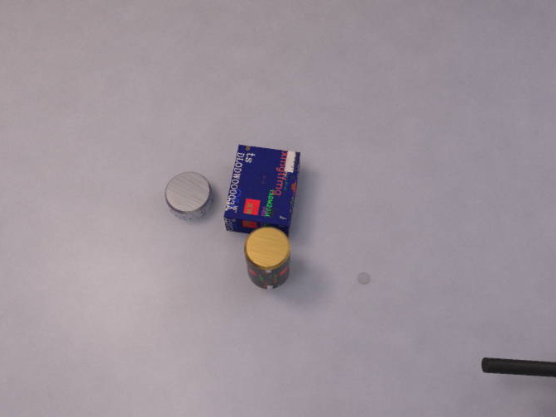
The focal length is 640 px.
In this picture, how far from the camera is the point at column 229, row 215? Tell me briefly. Roughly 1085 mm.
In this picture, how far from the camera is the box at pixel column 261, row 189? Tell me briefly. Roughly 1104 mm.
In this picture, how far from the camera is the point at column 285, row 222? Tell me briefly. Roughly 1078 mm.
In this picture, how far from the camera is the can at pixel column 267, row 257? Tell me briefly. Roughly 1002 mm.
In this picture, how far from the camera is the point at column 208, row 189? Tell me briefly. Roughly 1135 mm.
In this picture, how far from the camera is the point at column 245, row 227? Tell me briefly. Roughly 1113 mm.
